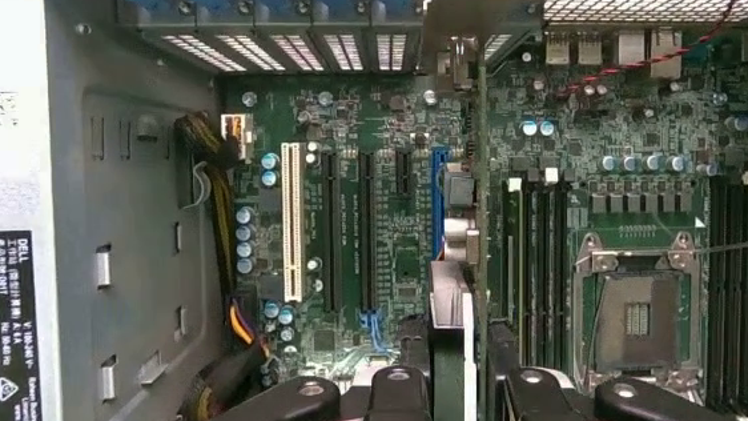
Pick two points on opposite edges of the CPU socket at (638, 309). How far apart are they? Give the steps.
True span ≈ 7.8 cm
Edges: (571, 311), (699, 309)
Apparent span = √((699 - 571)² + (311 - 309)²) = 128 px
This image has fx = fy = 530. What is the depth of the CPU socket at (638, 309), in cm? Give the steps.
Distance from the camera = focal length · true span / apparent span = 530 · 7.8 / 128 = 32.3 cm
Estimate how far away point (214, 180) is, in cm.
26.9
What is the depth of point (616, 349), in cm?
30.7
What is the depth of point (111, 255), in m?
0.18
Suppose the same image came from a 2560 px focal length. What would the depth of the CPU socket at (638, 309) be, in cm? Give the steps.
Distance from the camera = focal length · true span / apparent span = 2560 · 7.8 / 128 = 156.0 cm
